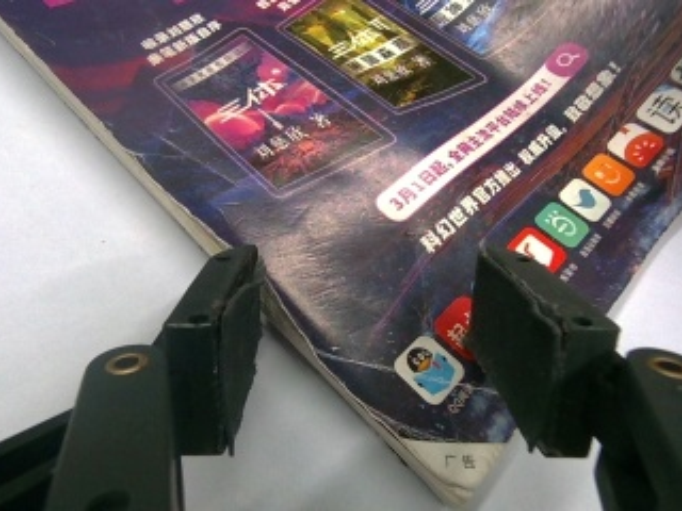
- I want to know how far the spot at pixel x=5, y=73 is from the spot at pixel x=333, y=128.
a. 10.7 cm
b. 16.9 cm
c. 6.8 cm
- a
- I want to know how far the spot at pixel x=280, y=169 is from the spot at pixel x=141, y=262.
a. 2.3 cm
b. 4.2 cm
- b
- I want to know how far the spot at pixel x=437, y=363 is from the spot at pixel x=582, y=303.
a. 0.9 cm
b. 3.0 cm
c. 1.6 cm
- b
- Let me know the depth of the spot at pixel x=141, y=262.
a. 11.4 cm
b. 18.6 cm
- a
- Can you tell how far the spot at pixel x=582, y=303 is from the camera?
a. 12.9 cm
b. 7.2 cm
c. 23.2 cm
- b
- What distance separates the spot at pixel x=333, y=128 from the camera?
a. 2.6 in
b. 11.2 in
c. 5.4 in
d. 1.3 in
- c
